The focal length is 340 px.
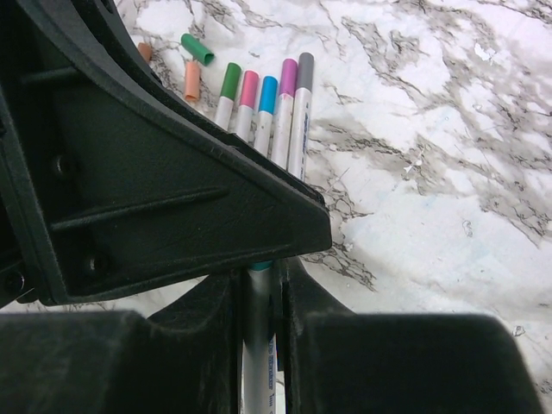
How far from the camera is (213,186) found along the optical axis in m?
0.102

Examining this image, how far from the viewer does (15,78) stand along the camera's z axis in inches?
3.30

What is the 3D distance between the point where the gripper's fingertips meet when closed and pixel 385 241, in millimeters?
140

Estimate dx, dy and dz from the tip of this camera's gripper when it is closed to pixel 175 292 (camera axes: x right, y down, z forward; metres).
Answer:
(-0.077, 0.051, 0.130)

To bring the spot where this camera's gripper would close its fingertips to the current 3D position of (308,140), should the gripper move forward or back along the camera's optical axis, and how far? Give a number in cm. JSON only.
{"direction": "forward", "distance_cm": 12.5}

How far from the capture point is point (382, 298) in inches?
9.99

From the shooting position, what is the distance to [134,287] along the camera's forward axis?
0.100 meters

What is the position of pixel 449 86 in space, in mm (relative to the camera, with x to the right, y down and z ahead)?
(134, -95, 262)

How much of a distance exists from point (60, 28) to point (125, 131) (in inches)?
1.10

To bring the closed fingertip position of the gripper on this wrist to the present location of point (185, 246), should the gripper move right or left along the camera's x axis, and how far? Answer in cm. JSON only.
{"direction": "left", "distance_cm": 2.2}

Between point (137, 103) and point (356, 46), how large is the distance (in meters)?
0.237

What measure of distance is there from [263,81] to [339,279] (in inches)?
6.67

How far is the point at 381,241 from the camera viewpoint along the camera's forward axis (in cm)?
25.8

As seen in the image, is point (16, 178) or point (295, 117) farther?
point (295, 117)

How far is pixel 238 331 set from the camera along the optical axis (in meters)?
0.100

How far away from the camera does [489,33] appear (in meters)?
0.261

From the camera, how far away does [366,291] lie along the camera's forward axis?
0.256 m

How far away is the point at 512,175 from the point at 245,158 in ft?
0.768

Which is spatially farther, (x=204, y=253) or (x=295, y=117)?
(x=295, y=117)

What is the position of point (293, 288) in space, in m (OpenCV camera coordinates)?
(0.004, 0.022, 0.093)

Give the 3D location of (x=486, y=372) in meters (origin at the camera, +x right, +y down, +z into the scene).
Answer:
(0.019, 0.015, 0.031)

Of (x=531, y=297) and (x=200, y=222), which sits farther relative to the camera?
(x=531, y=297)

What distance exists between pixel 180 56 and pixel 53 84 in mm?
235

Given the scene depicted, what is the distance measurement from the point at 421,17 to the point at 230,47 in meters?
0.159

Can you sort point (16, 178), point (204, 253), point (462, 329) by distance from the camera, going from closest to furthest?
point (462, 329), point (16, 178), point (204, 253)

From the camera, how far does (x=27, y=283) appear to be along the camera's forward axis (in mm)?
92

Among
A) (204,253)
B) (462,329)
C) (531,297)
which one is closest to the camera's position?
(462,329)
